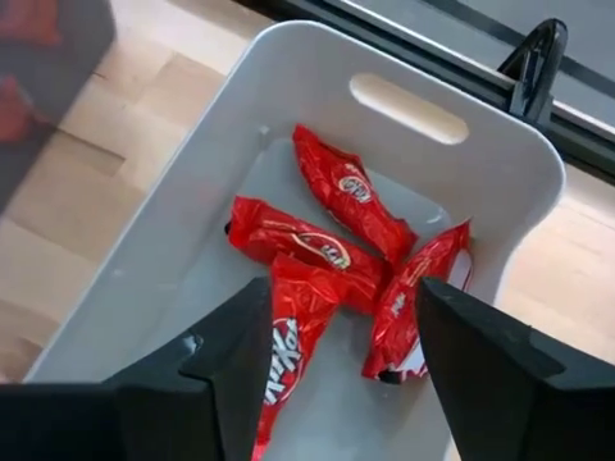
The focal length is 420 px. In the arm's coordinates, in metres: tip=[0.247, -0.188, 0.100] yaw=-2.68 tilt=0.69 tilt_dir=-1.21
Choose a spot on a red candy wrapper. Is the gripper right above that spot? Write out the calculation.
Red candy wrapper: pixel (297, 336)
Spot straight below the gripper: (322, 328)
Error right in the image ≈ -0.011 m
Error up in the image ≈ -0.004 m
Image right, in the arm's axes = (cos(yaw), sin(yaw)) = (cos(-2.68), sin(-2.68)) = (-0.895, -0.445)
Image up, in the arm's axes = (-sin(yaw), cos(yaw)) = (0.445, -0.895)
Move = error right × image right + error up × image up = -0.011 × (-0.895, -0.445) + (-0.004) × (0.445, -0.895) = (0.008, 0.008) m
Target = tip + move = (0.247, -0.188) + (0.008, 0.008) = (0.255, -0.180) m
Distance to move = √(0.008² + 0.008²) = 0.011 m
Lined up (within 0.02 m)? 0.011 < 0.02, so yes
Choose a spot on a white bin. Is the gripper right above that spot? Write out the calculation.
White bin: pixel (420, 122)
Spot straight below the gripper: (322, 328)
Error right in the image ≈ 0.045 m
Error up in the image ≈ 0.095 m
Image right, in the arm's axes = (cos(yaw), sin(yaw)) = (cos(-2.68), sin(-2.68)) = (-0.895, -0.445)
Image up, in the arm's axes = (-sin(yaw), cos(yaw)) = (0.445, -0.895)
Move = error right × image right + error up × image up = 0.045 × (-0.895, -0.445) + 0.095 × (0.445, -0.895) = (0.002, -0.105) m
Target = tip + move = (0.247, -0.188) + (0.002, -0.105) = (0.249, -0.293) m
Distance to move = √(0.002² + (-0.105)²) = 0.105 m
Lined up (within 0.02 m)? 0.105 ≥ 0.02, so no
